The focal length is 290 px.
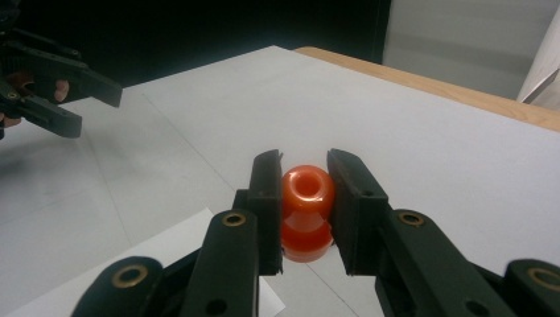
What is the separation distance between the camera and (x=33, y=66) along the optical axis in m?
0.258

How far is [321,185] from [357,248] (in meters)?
0.023

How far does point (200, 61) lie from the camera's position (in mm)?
701

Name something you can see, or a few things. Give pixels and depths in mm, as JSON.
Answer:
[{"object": "orange-red stamp", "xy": [304, 189], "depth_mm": 93}]

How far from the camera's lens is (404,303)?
6.3cm

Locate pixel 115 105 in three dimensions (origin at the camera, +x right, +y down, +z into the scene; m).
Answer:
(-0.166, -0.054, 0.289)

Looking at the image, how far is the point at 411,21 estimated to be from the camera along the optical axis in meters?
1.489

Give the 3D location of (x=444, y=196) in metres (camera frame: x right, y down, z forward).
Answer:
(0.136, 0.031, 0.235)

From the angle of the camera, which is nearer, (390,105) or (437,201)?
(437,201)

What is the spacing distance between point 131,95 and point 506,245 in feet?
1.602

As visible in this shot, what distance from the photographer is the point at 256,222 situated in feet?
0.227

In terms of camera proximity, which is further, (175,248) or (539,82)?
(539,82)

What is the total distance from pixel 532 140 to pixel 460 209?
14.3 centimetres

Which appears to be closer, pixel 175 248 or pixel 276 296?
pixel 276 296

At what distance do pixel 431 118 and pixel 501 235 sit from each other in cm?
17.0

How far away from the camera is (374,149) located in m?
0.294

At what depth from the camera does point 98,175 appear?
0.958 feet

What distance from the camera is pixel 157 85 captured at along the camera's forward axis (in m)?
0.474
